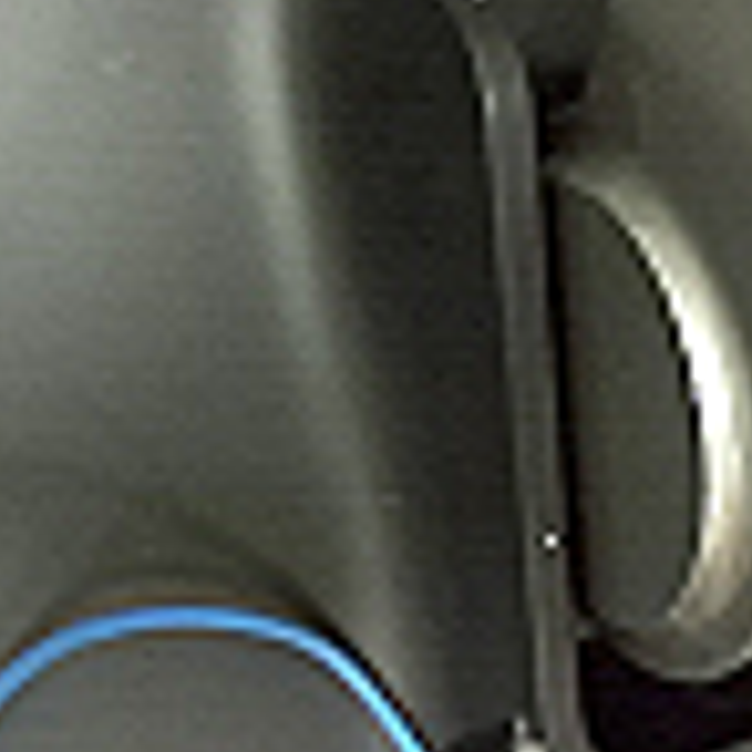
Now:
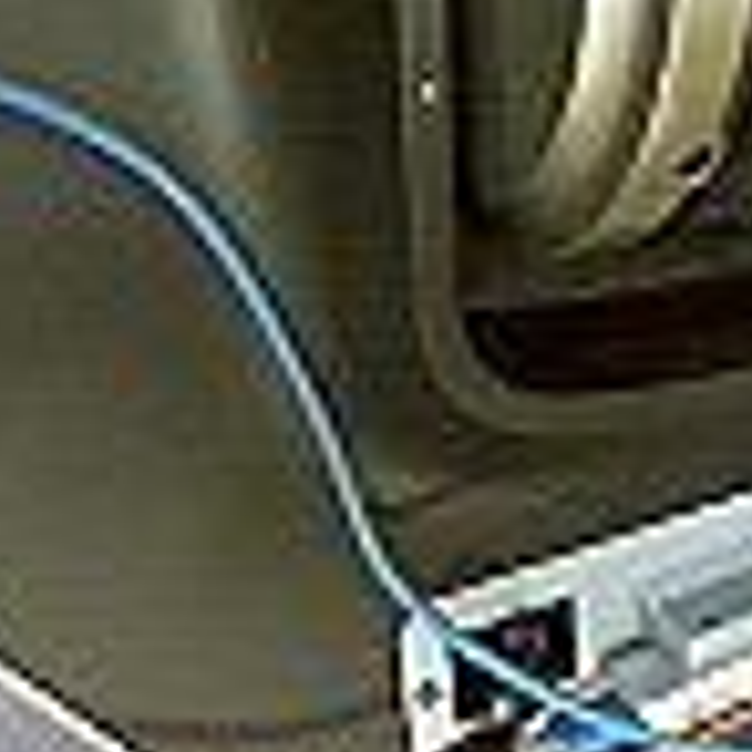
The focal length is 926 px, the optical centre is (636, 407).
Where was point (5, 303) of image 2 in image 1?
out of view
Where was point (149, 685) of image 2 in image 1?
out of view
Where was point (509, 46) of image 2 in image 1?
[625, 513]
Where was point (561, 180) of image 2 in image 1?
[682, 635]
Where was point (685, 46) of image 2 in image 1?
out of view
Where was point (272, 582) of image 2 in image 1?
out of view
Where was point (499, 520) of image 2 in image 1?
out of view
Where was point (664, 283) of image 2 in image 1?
hidden
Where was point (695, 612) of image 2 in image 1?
out of view
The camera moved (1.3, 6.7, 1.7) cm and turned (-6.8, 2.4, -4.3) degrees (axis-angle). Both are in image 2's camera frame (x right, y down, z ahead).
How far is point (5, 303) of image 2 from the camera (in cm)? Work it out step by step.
Match in image 1: out of view, so can't triangulate
Estimated depth ≈ 18.0 cm
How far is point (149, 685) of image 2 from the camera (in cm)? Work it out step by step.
Match in image 1: out of view, so can't triangulate
Estimated depth ≈ 21.3 cm
